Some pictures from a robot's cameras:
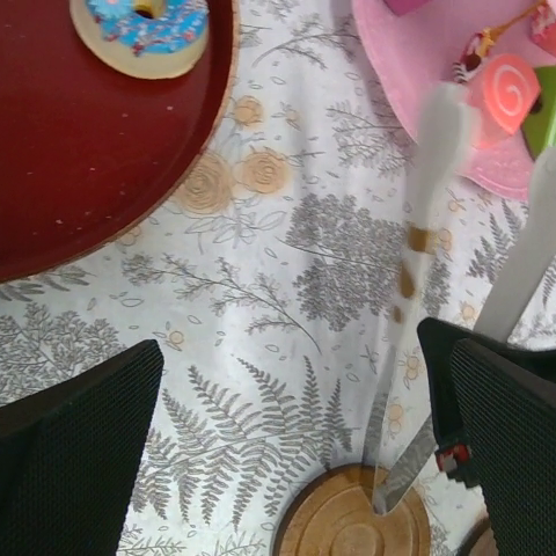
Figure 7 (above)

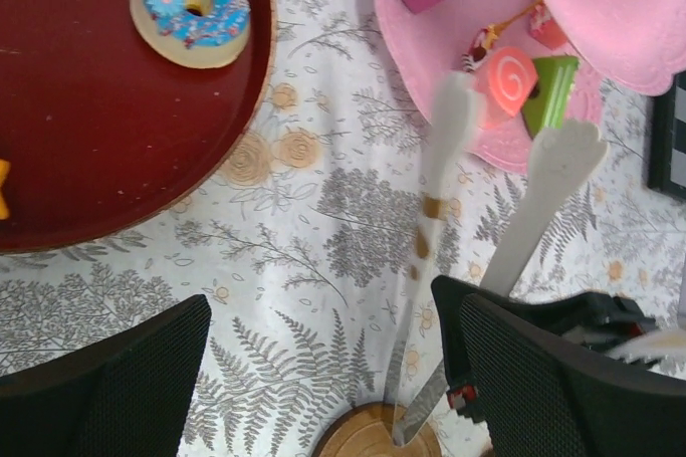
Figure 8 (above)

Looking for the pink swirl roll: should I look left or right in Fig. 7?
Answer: Right
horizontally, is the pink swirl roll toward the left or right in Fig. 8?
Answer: Right
